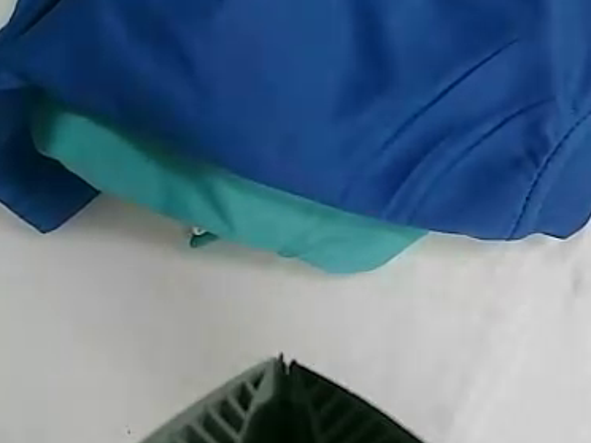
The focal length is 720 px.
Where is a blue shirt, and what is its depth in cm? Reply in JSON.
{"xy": [328, 43], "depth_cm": 25.1}
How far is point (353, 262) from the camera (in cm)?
28.4
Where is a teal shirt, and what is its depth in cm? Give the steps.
Position in the image: (250, 207)
Opposite edges: (33, 141), (384, 264)
Size in the image = √((384 − 33)² + (264 − 141)²) = 372 px
Physical size ≈ 13.8 cm
Depth = focal length × physical size / size in the image = 720 × 13.8 / 372 = 26.7 cm
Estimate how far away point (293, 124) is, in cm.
25.1
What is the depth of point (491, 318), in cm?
28.1
